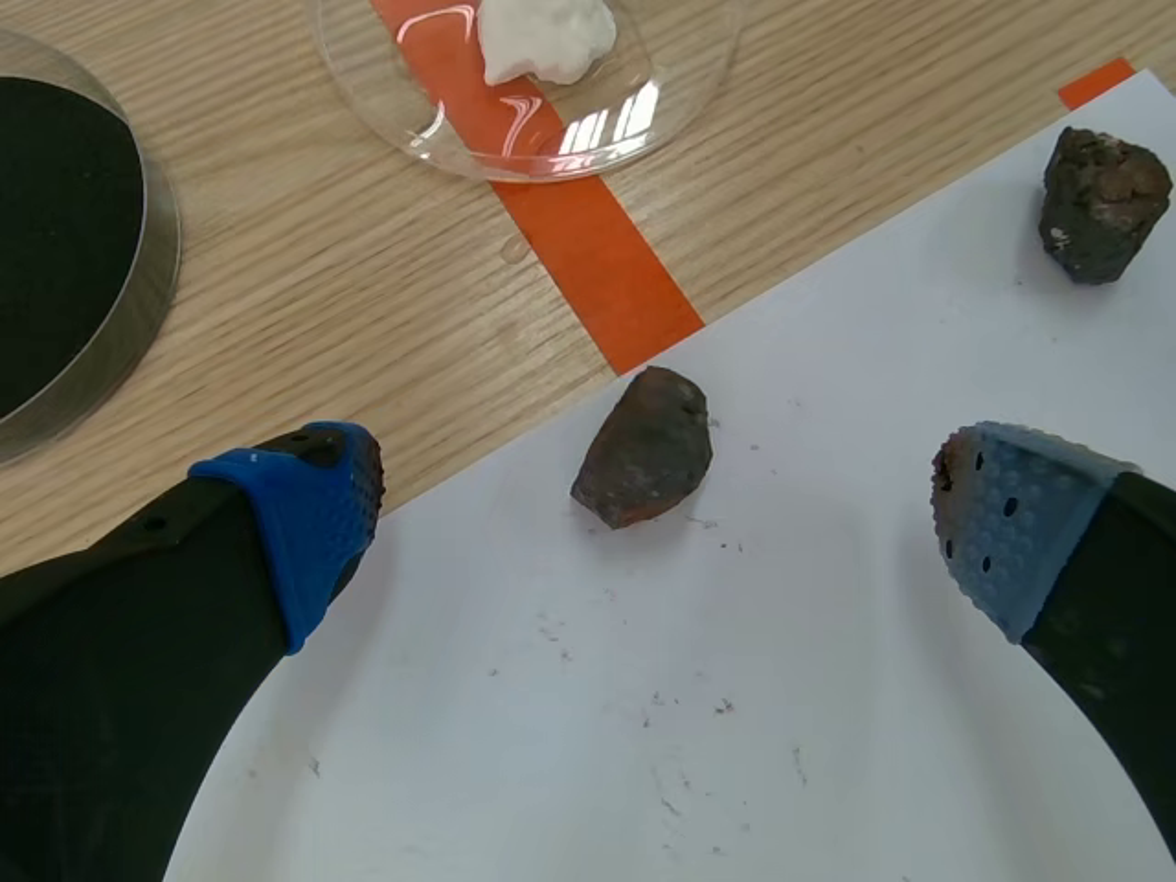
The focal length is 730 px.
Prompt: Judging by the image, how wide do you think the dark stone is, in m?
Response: It measures about 0.019 m.

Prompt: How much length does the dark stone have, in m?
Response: I'd guess 0.027 m.

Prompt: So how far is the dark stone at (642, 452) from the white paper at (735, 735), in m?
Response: It comes to 0.051 m.

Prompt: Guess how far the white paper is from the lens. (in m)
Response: It's roughly 0.120 m from the lens.

